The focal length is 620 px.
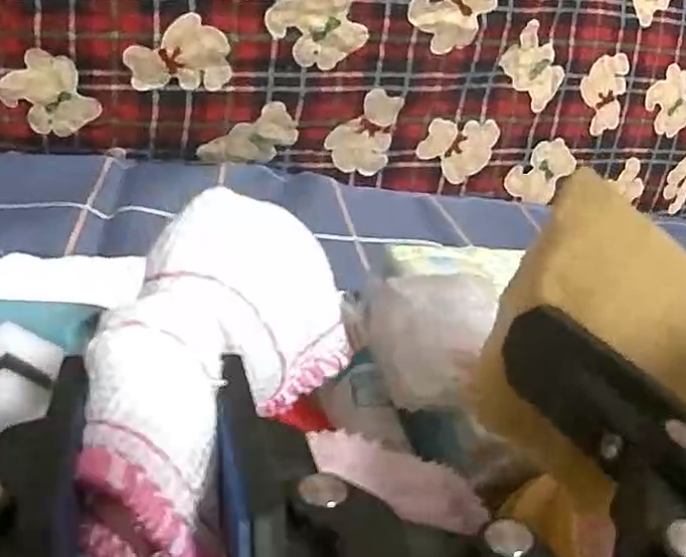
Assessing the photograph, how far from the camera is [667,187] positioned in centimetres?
60.6

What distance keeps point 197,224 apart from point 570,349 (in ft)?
0.286

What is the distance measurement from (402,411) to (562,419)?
94 mm

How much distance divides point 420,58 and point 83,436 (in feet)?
1.405

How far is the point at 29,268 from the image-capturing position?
244 millimetres

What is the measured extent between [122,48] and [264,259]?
1.045ft

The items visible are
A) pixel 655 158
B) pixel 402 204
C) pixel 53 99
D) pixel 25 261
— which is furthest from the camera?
pixel 655 158

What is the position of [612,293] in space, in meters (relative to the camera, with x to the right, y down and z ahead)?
(0.063, 0.005, 0.133)

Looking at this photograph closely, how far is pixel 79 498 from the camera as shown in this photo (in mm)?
85

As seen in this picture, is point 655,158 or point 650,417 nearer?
point 650,417

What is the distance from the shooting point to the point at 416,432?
0.207m

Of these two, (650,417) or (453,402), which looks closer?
(650,417)

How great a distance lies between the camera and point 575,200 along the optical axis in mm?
147

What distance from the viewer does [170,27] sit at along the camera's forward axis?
38.6 cm

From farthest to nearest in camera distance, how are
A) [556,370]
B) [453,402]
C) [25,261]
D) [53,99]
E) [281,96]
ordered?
[281,96] → [53,99] → [25,261] → [453,402] → [556,370]

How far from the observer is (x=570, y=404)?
114 millimetres

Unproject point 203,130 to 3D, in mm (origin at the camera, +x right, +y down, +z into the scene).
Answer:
(-103, -111, 443)

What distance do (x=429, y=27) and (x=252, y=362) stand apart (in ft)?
1.269

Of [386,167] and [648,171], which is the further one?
[648,171]

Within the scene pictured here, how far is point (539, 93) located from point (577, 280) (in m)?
0.432

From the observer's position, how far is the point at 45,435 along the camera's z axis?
86mm

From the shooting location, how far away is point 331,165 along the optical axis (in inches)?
19.65

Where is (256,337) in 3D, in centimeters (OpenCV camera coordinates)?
(-1.8, 1.3, 13.2)
